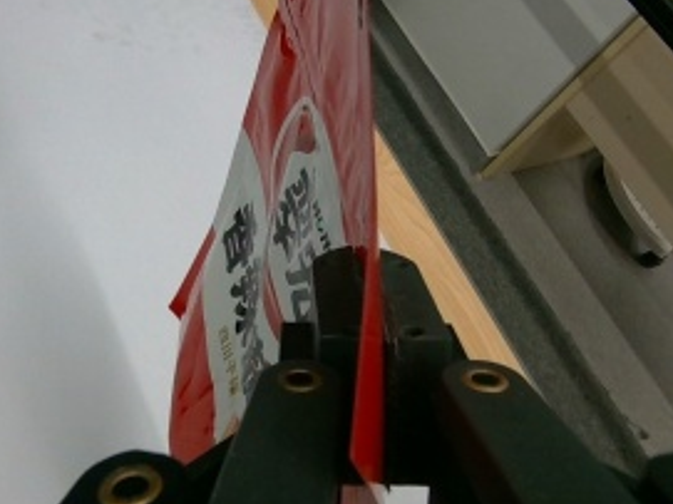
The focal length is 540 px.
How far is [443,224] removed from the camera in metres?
1.47

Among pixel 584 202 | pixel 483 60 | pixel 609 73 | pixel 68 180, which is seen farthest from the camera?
pixel 584 202

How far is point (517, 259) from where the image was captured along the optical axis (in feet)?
5.00

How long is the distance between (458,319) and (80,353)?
0.33m

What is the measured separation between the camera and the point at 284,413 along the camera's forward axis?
0.07 metres

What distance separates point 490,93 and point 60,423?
1.48 m

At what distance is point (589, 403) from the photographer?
1.36 metres

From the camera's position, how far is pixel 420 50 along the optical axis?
1697mm

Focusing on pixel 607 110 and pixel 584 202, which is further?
pixel 584 202

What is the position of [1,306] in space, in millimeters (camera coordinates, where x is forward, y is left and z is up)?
(332, 214, -35)

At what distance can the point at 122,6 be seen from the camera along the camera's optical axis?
512mm

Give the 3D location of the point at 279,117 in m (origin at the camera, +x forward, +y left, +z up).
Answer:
(0.150, 0.016, 0.037)

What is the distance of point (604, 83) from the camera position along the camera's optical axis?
4.346 ft

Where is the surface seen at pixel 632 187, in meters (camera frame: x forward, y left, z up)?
(1.328, -0.709, 0.155)

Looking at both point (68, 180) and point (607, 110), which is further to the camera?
point (607, 110)

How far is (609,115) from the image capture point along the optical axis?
133.0cm

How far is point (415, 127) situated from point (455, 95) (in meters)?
0.16

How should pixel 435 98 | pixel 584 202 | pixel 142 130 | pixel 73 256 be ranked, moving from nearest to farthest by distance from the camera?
pixel 73 256 < pixel 142 130 < pixel 435 98 < pixel 584 202

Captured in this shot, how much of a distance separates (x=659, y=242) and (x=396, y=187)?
146.0 centimetres

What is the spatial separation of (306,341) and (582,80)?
1.46 metres

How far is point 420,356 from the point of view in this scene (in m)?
0.08

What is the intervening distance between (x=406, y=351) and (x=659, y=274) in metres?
1.97

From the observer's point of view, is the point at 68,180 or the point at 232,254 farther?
the point at 68,180
